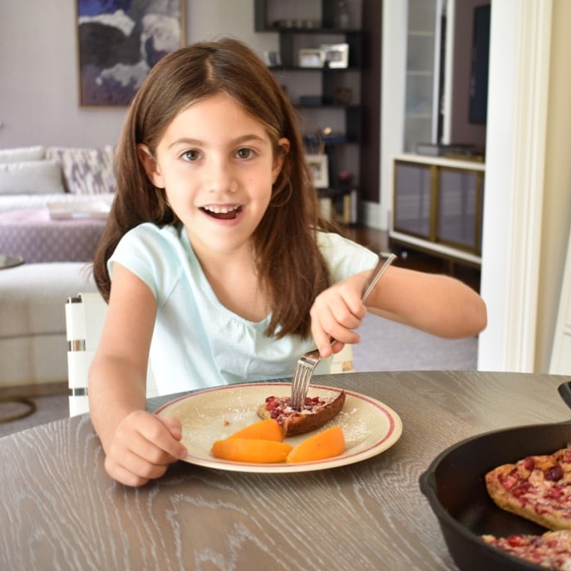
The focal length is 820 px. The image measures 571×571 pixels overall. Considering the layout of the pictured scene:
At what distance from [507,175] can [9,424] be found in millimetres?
1911

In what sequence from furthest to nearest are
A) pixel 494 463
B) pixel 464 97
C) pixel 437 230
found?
pixel 464 97
pixel 437 230
pixel 494 463

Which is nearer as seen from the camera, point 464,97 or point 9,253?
point 9,253

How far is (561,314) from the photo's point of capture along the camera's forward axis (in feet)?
8.56

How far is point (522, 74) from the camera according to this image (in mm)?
2483

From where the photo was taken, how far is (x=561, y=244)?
263 cm

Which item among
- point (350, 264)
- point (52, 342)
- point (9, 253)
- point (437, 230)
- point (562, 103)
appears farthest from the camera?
point (437, 230)

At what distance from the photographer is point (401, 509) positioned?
0.72 metres

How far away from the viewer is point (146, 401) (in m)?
1.02

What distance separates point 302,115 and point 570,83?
1465mm

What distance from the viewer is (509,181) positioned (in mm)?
2579

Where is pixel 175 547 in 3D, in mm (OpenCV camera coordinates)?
(-88, 209, 651)

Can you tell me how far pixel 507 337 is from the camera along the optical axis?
2665 millimetres

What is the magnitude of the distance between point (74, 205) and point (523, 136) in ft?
9.11

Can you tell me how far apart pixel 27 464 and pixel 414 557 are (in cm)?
42

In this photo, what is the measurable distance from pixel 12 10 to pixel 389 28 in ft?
10.5

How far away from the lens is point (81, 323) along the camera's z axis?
1322 millimetres

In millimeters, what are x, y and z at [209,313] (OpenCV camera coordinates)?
(-121, 45, 1301)

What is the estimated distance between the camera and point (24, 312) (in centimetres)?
309

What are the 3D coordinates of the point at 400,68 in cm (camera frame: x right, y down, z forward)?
(102, -192, 723)

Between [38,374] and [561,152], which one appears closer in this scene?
[561,152]

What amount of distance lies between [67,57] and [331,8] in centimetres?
248

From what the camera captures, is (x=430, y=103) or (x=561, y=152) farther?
(x=430, y=103)
